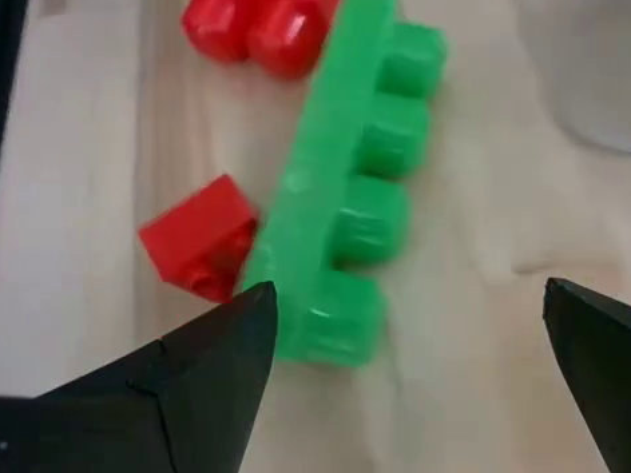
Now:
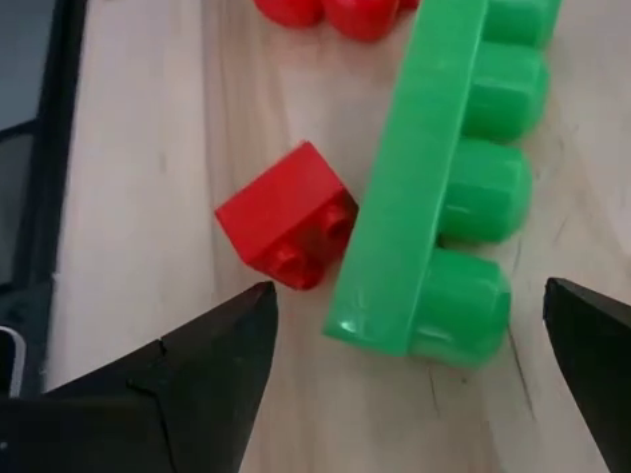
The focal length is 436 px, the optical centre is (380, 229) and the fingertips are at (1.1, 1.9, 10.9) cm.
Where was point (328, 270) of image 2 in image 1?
[235, 287]
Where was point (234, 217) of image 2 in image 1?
[156, 237]
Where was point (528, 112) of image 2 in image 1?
[413, 155]
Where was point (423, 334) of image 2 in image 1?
[316, 342]
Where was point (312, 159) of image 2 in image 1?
[228, 190]
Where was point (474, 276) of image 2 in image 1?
[357, 293]
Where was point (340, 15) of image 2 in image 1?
[262, 55]
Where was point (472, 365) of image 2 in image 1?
[359, 369]
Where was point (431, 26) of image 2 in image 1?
[331, 77]
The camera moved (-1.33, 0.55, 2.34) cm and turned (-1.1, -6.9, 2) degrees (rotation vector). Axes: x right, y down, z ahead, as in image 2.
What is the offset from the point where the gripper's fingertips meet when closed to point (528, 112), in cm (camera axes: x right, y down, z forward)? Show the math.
In image 1: (413, 155)
Lens distortion: small
Corrected for the turn = (413, 155) rotated by (1.1, 6.9, -2) degrees = (464, 143)
Shift in x = 464 - 528 = -64 px
Pixels from centre = 464 - 380 = 84 px
Depth = (focal length × move right - pixels from centre × move ahead) / shift = (436 × (-1.33) - 84 × 2.34) / (-64) = (-579.88 - 196.56) / (-64) = -776.44 / (-64) = 12.1 cm
Right of the camera = (x - centre x) × depth / focal length = (528 - 380) × 12.1 / 436 = 4.1 cm
Down from the camera = (y - centre y) × depth / focal length = (112 - 229) × 12.1 / 436 = -3.2 cm
Offset = (right, down, depth) - fingertips = (4.1, -3.2, 12.1) - (1.1, 1.9, 10.9) = (3.0, -5.1, 1.2) cm
Between the fingers? no
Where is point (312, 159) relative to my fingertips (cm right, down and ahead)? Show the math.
In image 1: (228, 190)
Lens distortion: small
Corrected for the turn = (228, 190) rotated by (1.1, 6.9, -2) degrees = (283, 187)
Shift in x = 283 - 312 = -29 px
Pixels from centre = 283 - 380 = -97 px
Depth = (focal length × move right - pixels from centre × move ahead) / shift = (436 × (-1.33) - (-97) × 2.34) / (-29) = (-579.88 - (-226.98)) / (-29) = -352.9 / (-29) = 12.2 cm
Right of the camera = (x - centre x) × depth / focal length = (312 - 380) × 12.2 / 436 = -1.9 cm
Down from the camera = (y - centre y) × depth / focal length = (159 - 229) × 12.2 / 436 = -2.0 cm
Offset = (right, down, depth) - fingertips = (-1.9, -2.0, 12.2) - (1.1, 1.9, 10.9) = (-3.0, -3.9, 1.3) cm
Between the fingers? no
